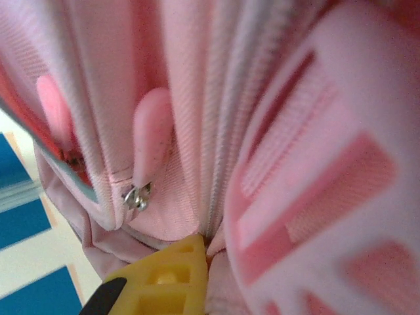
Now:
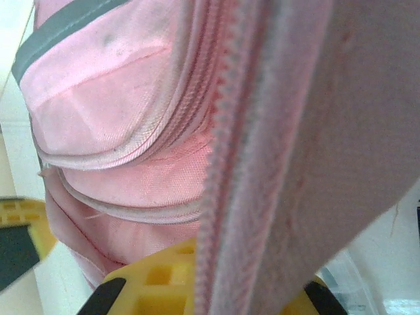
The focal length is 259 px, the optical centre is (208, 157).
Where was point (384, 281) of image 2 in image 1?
out of view
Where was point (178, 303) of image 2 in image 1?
moved
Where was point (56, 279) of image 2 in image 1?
out of view
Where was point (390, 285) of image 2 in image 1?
out of view
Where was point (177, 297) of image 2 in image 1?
moved
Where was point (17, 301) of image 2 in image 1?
out of view
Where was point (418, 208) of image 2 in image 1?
out of view
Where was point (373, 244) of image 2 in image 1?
out of view
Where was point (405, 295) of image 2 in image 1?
out of view
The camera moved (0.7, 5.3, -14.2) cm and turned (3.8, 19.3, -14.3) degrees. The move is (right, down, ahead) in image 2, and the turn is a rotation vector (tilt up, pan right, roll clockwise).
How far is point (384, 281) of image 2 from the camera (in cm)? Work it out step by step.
Match in image 1: out of view, so can't triangulate
Estimated depth ≈ 15.1 cm
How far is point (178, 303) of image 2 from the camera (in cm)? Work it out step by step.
Match in image 1: it moved, so can't triangulate
Estimated depth ≈ 8.5 cm
